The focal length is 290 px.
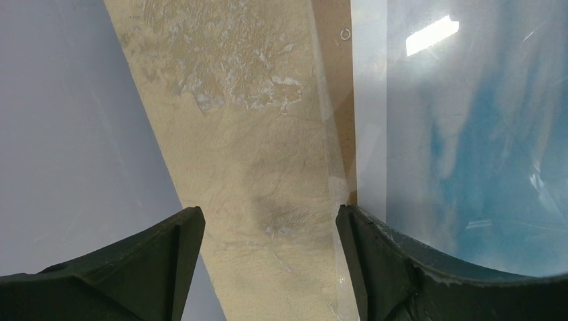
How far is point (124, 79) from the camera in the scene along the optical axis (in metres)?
0.204

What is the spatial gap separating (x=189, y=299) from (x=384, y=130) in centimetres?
23.1

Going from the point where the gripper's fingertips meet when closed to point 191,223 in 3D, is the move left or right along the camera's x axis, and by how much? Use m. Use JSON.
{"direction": "left", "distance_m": 0.036}

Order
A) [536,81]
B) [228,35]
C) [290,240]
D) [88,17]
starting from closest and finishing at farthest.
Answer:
[536,81]
[228,35]
[290,240]
[88,17]

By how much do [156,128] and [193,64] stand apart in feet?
0.200

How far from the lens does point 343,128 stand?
140 millimetres

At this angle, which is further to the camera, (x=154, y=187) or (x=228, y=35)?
(x=154, y=187)

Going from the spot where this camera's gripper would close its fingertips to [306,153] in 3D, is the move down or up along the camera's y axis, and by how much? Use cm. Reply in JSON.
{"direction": "up", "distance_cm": 3.0}

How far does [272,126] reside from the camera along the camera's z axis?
159 millimetres

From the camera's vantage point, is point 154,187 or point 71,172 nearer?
point 71,172

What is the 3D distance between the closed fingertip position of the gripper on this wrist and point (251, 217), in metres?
0.045

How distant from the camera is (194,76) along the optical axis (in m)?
0.173

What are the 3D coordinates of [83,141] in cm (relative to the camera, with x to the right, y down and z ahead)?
(-14.6, -1.6, 20.3)

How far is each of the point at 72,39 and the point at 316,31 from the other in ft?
0.600

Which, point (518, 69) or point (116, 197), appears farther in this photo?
point (116, 197)

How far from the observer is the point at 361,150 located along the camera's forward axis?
0.455ft

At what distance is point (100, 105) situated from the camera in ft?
0.701

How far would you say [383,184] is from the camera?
13.9cm

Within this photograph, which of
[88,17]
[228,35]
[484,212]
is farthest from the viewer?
[88,17]

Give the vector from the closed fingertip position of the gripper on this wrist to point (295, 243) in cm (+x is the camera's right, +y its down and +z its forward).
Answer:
(1.2, 2.5, 3.0)

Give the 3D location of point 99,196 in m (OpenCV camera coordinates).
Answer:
(-0.137, 0.024, 0.207)

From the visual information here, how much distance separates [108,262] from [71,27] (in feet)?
0.676

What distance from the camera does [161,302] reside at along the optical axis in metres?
0.098

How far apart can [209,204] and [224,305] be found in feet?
0.307

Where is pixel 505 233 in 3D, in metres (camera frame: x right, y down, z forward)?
(0.092, 0.030, 0.121)

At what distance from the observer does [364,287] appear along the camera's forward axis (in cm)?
11.7
